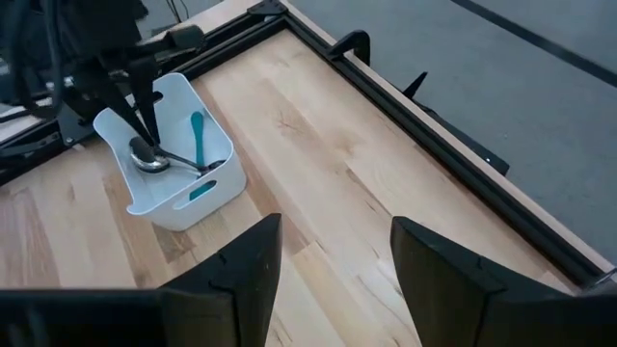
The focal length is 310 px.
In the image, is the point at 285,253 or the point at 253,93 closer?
the point at 285,253

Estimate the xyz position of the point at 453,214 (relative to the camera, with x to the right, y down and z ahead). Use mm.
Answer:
(172, 46, 373)

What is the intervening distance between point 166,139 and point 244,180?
6.41 inches

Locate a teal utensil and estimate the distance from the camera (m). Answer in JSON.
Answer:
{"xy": [198, 135], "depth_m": 0.472}

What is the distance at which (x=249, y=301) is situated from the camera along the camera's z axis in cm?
6.7

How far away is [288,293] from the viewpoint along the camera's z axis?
357 millimetres

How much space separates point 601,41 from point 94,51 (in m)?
2.245

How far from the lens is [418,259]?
0.083m

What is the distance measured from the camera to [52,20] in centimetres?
24.7

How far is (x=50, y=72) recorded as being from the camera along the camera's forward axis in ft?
0.904

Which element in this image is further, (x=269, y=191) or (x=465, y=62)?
(x=465, y=62)

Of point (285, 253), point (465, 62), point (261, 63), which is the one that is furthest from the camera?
point (465, 62)

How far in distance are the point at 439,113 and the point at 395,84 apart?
11.09 inches

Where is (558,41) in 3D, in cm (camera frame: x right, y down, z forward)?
(133.1, -71.4, 165.7)

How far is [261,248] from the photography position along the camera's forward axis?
0.253 ft

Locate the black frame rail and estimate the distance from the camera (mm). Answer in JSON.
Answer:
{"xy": [442, 152], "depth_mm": 402}

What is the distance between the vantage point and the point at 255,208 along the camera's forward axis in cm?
41.5

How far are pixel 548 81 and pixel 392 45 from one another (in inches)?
31.52

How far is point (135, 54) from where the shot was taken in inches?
11.59
